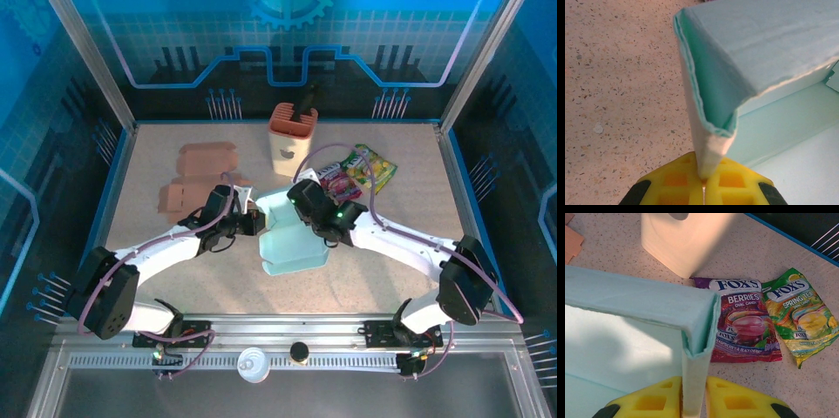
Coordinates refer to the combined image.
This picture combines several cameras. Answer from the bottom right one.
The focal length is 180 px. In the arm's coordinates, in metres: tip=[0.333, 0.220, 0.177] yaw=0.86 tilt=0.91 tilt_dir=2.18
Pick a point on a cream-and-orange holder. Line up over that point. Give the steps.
Cream-and-orange holder: at (690, 238)
Going straight down, the gripper lands at: (655, 392)
Gap right in the picture ≈ 0.022 m
Gap up in the picture ≈ 0.183 m
Picture right, in the arm's axes = (cos(yaw), sin(yaw)) = (cos(0.86), sin(0.86)) = (0.652, 0.758)
Picture up, in the arm's axes = (-sin(yaw), cos(yaw)) = (-0.758, 0.652)
Move = gap right * picture right + gap up * picture up = 0.022 * (0.652, 0.758) + 0.183 * (-0.758, 0.652) = (-0.124, 0.136) m
Target = tip + move = (0.333, 0.220) + (-0.124, 0.136) = (0.209, 0.356) m
Distance to move = sqrt((-0.124)^2 + 0.136^2) = 0.184 m
Lined up already (within 0.02 m)? 0.184 >= 0.02, so no
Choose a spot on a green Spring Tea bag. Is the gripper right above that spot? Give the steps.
Green Spring Tea bag: at (800, 313)
Going straight down, the gripper lands at: (655, 392)
Gap right in the picture ≈ 0.247 m
Gap up in the picture ≈ 0.133 m
Picture right, in the arm's axes = (cos(yaw), sin(yaw)) = (cos(0.86), sin(0.86)) = (0.652, 0.758)
Picture up, in the arm's axes = (-sin(yaw), cos(yaw)) = (-0.758, 0.652)
Move = gap right * picture right + gap up * picture up = 0.247 * (0.652, 0.758) + 0.133 * (-0.758, 0.652) = (0.060, 0.274) m
Target = tip + move = (0.333, 0.220) + (0.060, 0.274) = (0.393, 0.494) m
Distance to move = sqrt(0.060^2 + 0.274^2) = 0.280 m
Lined up (within 0.02 m)? 0.280 >= 0.02, so no
